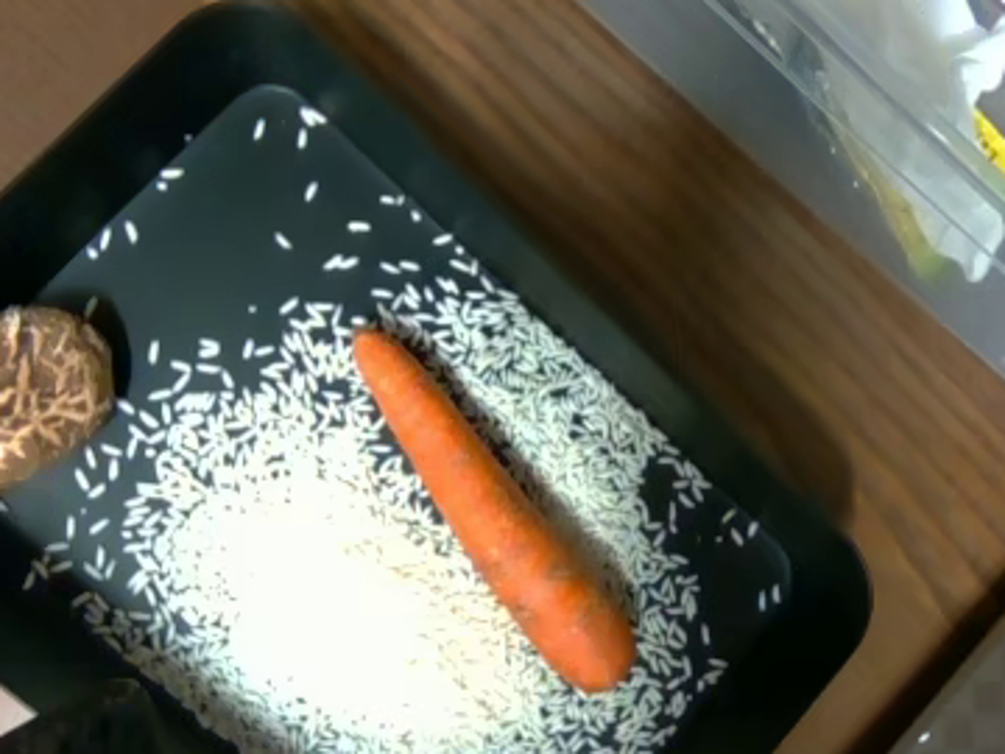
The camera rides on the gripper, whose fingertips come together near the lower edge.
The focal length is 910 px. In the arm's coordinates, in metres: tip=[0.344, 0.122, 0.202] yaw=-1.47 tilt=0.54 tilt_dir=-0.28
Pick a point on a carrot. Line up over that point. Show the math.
Carrot: pixel (537, 573)
Going straight down, the gripper lands at: (452, 536)
Gap right in the image ~ 0.025 m
Gap up in the image ~ -0.011 m
Image right, in the arm's axes = (cos(yaw), sin(yaw)) = (cos(-1.47), sin(-1.47)) = (0.101, -0.995)
Image up, in the arm's axes = (-sin(yaw), cos(yaw)) = (0.995, 0.101)
Move = gap right * image right + gap up * image up = 0.025 * (0.101, -0.995) + (-0.011) * (0.995, 0.101) = (-0.008, -0.026) m
Goal = tip + move = (0.344, 0.122) + (-0.008, -0.026) = (0.336, 0.096) m
Distance to move = sqrt((-0.008)**2 + (-0.026)**2) = 0.027 m
Already lined up (within 0.02 m)? 0.027 >= 0.02, so no
